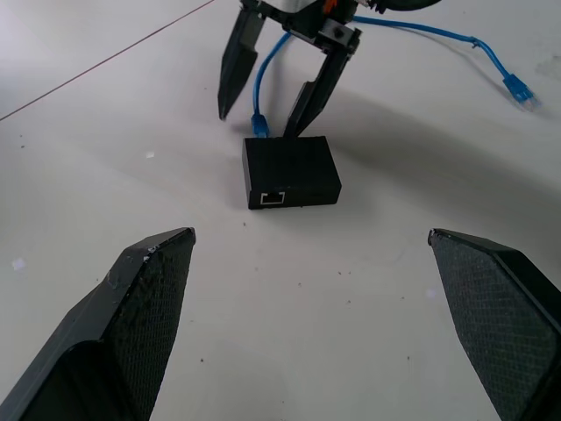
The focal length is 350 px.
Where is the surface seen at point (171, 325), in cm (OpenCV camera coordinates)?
(-2.6, 2.7, 8.1)

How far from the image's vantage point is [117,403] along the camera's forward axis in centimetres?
6.1

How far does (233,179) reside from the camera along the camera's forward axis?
0.702 ft

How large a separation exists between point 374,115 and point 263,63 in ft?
0.335

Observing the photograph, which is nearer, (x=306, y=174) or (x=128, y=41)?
(x=306, y=174)

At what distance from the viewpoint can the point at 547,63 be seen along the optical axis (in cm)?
33.5

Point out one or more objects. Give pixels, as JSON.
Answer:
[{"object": "blue Ethernet cable", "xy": [414, 26]}]

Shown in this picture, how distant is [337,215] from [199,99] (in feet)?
0.452

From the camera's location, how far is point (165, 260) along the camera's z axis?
0.080 m

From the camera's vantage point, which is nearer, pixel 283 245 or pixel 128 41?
pixel 283 245

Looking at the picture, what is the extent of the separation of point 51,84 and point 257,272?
0.218m

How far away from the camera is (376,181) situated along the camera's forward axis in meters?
0.218

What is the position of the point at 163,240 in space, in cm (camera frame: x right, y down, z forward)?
(-2.8, 0.7, 8.2)

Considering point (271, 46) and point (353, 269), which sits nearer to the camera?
point (353, 269)

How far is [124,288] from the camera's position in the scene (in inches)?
2.55

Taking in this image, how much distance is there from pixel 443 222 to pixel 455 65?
0.624ft

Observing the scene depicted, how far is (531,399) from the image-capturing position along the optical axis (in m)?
0.061

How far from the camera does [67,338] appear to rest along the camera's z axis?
0.057 meters
